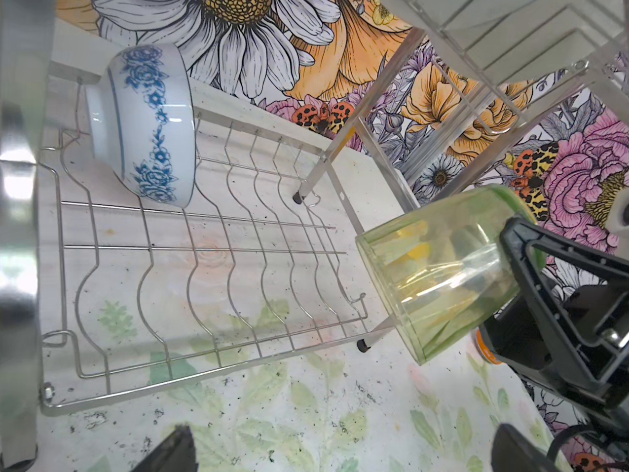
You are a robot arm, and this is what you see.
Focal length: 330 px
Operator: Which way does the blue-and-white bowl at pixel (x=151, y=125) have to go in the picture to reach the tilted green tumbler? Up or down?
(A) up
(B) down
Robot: B
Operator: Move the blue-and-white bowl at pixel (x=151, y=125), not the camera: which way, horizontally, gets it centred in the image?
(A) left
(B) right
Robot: B
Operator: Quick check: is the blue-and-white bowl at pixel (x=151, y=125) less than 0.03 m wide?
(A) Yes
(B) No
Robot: B
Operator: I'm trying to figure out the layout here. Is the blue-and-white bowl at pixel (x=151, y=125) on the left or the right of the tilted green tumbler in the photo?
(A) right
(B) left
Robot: B
